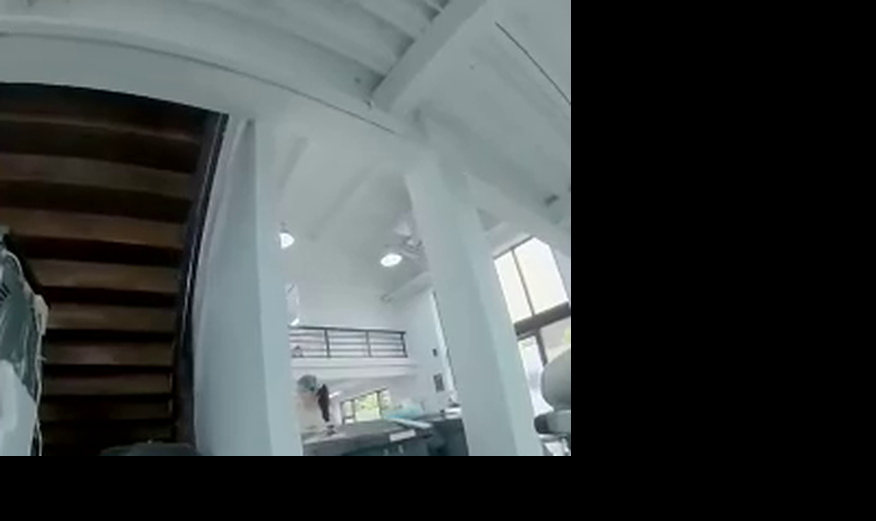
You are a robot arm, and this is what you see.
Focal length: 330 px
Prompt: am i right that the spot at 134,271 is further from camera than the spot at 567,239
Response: no

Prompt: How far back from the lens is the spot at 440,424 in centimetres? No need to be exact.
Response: approx. 128 cm

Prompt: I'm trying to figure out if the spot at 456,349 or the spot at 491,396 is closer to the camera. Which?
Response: the spot at 491,396

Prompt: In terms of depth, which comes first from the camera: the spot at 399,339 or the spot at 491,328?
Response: the spot at 491,328

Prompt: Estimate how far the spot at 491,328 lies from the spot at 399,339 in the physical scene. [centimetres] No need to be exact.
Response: approx. 391 cm

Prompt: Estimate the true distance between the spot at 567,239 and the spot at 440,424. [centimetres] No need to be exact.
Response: approx. 242 cm

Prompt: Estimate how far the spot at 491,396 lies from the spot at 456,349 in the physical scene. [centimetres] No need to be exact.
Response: approx. 27 cm

